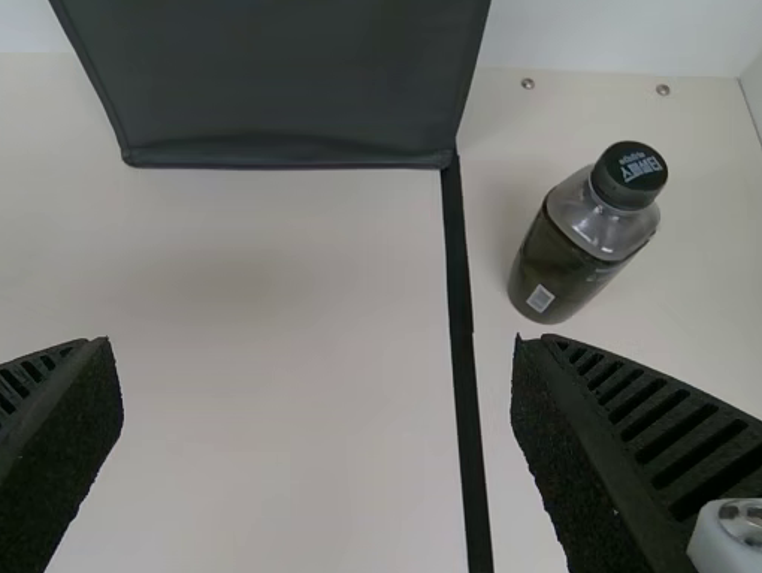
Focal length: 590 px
* **the bottle width:** 6.9 cm
* **depth of the bottle:** 36.8 cm
